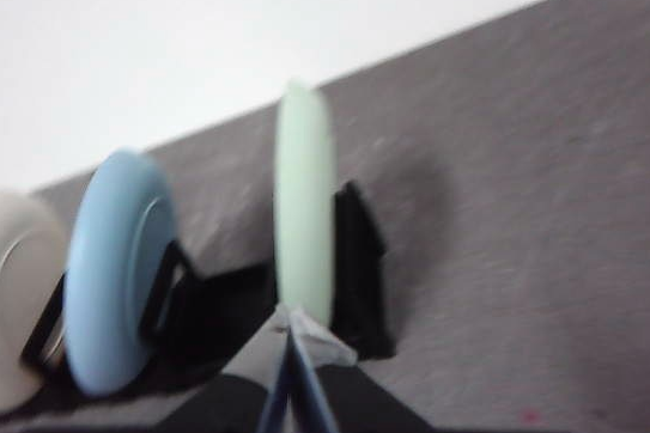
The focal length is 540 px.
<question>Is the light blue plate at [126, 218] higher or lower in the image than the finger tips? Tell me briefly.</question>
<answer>The light blue plate at [126, 218] is higher in the image.</answer>
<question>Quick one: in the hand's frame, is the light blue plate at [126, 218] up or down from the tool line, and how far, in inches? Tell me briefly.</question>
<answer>It's 2.5 inches down.</answer>
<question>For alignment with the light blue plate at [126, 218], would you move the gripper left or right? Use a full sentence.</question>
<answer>With the gripper as reference, the light blue plate at [126, 218] sits to the left.</answer>
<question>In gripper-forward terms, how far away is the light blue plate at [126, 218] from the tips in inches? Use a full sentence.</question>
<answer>In the pointing direction, the distance still to close between the jaws and the light blue plate at [126, 218] is 9.3 inches.</answer>
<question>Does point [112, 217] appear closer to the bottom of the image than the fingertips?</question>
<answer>No.</answer>
